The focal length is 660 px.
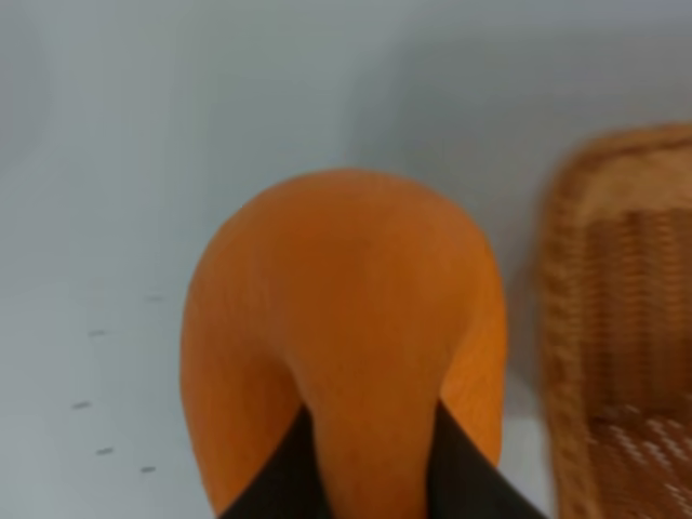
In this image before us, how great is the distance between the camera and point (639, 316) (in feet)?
1.14

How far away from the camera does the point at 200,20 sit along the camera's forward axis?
0.33 m

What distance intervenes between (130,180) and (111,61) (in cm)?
5.9

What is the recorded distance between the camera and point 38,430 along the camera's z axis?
34.2 centimetres

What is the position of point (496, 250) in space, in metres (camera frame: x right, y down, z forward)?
(0.081, -0.003, 0.351)

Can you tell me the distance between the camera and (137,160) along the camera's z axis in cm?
33.4

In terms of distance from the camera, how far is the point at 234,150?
1.105ft

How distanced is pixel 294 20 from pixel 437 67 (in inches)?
3.01

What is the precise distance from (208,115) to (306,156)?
53 millimetres

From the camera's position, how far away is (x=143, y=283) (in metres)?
0.34

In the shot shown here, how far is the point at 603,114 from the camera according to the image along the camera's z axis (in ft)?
1.14

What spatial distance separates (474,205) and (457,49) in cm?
8.1

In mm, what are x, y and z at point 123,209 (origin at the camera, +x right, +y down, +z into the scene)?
(-112, -24, 336)

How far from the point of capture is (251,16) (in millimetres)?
331

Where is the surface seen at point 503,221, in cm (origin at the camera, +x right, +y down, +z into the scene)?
(8.4, -1.8, 35.1)

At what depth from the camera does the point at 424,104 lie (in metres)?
0.34

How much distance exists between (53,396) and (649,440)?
310 millimetres

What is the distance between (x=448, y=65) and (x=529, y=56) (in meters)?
0.04
